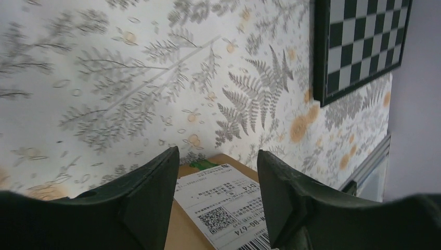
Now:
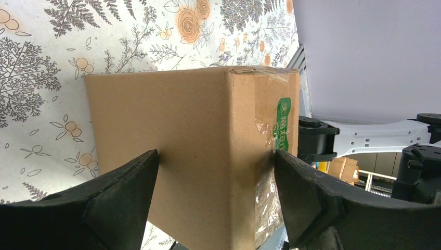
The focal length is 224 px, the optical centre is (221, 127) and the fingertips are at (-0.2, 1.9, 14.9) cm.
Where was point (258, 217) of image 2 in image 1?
out of view
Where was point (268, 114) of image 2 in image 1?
out of view
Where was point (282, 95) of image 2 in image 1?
out of view
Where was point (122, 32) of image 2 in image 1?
[253, 139]
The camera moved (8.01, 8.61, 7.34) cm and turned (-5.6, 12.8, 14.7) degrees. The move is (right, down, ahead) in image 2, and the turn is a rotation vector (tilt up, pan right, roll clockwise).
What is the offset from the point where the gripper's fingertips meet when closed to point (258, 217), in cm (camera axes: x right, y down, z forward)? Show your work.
Match in image 1: out of view, so can't triangulate
Estimated depth ≈ 13.9 cm
Right of the camera = (x - centre x) × depth / focal length = (258 - 221) × 13.9 / 224 = 2.3 cm
Down from the camera = (y - centre y) × depth / focal length = (217 - 127) × 13.9 / 224 = 5.6 cm
From the fingertips = (right, down, depth) - fingertips = (2.3, 5.6, 13.9) - (-0.2, 1.9, 14.9) = (2.5, 3.7, -1.0) cm
Is that point where the fingertips would close? maybe
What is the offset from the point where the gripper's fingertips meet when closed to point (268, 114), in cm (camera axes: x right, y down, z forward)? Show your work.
Match in image 1: out of view, so can't triangulate
Estimated depth ≈ 13.6 cm
Right of the camera = (x - centre x) × depth / focal length = (268 - 221) × 13.6 / 224 = 2.9 cm
Down from the camera = (y - centre y) × depth / focal length = (114 - 127) × 13.6 / 224 = -0.8 cm
From the fingertips = (right, down, depth) - fingertips = (2.9, -0.8, 13.6) - (-0.2, 1.9, 14.9) = (3.1, -2.7, -1.3) cm
Is that point where the fingertips would close? no
